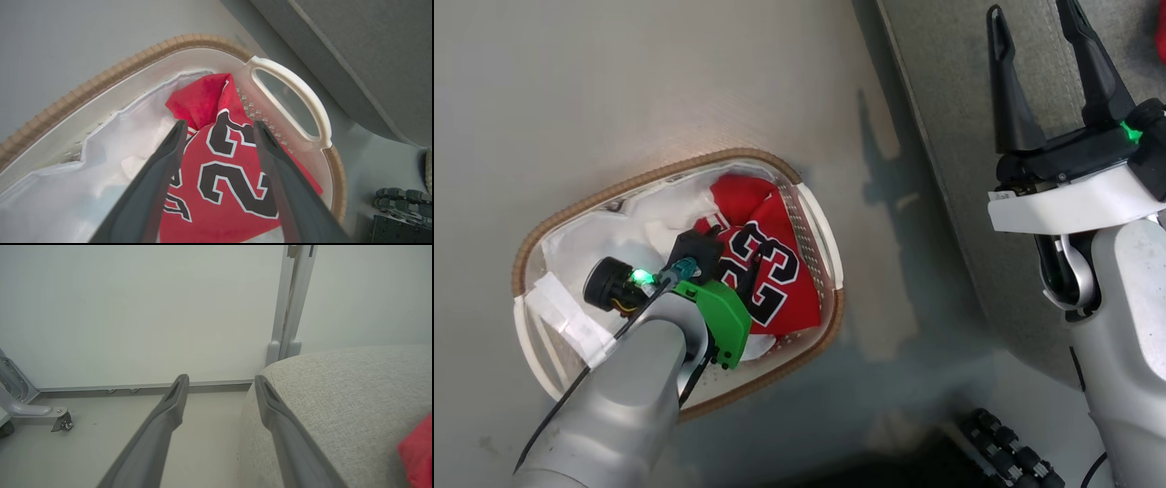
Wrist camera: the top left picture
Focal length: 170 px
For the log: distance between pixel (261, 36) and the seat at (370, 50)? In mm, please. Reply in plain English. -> 234 mm
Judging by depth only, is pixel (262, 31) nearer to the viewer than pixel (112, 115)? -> no
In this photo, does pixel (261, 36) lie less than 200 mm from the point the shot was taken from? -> no
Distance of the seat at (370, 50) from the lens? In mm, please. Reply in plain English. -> The seat at (370, 50) sits about 209 mm away.
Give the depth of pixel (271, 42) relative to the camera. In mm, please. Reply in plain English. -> The depth is 392 mm.
